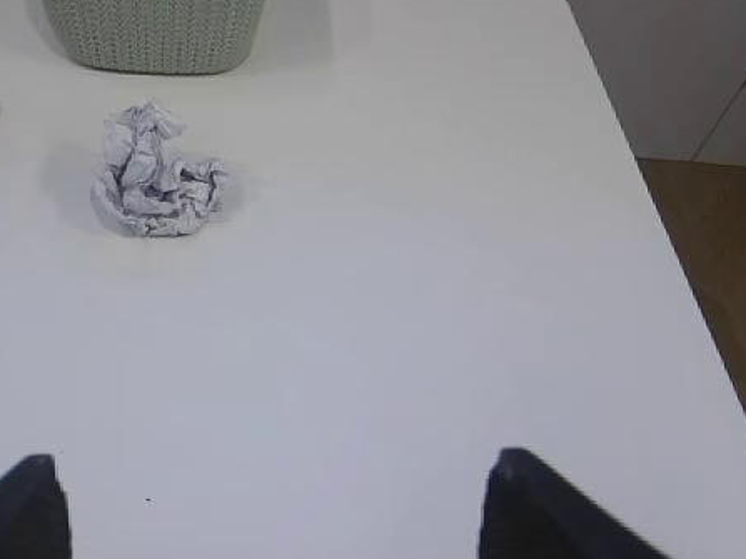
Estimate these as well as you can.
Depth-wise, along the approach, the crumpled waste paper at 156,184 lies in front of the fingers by 0.316 metres.
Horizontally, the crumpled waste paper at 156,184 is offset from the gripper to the left.
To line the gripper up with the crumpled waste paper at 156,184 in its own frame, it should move 0.055 metres to the left and 0.047 metres down.
